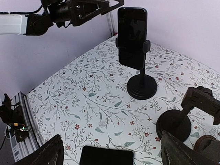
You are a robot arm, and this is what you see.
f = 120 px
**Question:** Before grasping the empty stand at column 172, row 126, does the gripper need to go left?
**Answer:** no

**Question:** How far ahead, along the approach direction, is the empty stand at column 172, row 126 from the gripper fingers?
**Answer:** roughly 140 millimetres

